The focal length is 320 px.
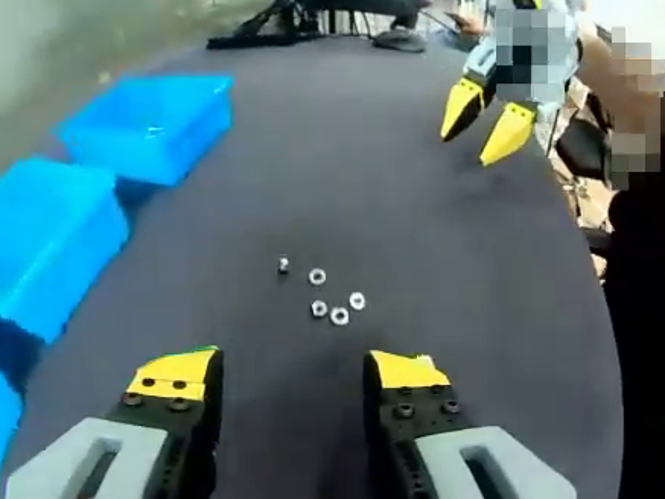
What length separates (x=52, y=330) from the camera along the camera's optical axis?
143mm

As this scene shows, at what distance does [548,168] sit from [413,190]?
6.71 inches

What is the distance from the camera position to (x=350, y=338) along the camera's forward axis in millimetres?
166

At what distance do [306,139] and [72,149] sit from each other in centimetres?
24.6

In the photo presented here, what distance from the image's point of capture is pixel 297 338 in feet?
0.543

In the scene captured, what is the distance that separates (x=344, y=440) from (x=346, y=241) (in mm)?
122

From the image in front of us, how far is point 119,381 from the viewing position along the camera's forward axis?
0.139 meters

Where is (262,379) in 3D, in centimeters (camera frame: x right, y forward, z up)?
(-3.3, 15.0, -6.6)

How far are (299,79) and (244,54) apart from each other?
0.194 metres

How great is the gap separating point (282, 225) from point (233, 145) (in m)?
0.120

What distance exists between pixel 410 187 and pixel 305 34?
0.471 metres

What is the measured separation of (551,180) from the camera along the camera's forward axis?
0.261 m

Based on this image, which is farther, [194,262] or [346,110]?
[346,110]

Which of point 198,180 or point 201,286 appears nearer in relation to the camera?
point 201,286

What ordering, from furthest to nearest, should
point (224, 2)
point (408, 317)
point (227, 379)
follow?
point (224, 2) > point (408, 317) > point (227, 379)

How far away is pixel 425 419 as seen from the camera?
6.9cm

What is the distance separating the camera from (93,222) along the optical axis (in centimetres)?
16.5

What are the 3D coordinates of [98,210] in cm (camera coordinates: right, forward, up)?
(-14.9, 16.6, 2.2)

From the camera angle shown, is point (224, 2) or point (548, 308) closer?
point (548, 308)

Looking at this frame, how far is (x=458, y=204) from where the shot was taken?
0.770ft

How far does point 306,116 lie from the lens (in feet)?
1.045

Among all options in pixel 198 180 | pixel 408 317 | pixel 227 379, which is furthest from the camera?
pixel 198 180

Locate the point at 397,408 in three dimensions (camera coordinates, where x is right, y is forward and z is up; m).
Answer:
(0.017, 0.073, -0.040)
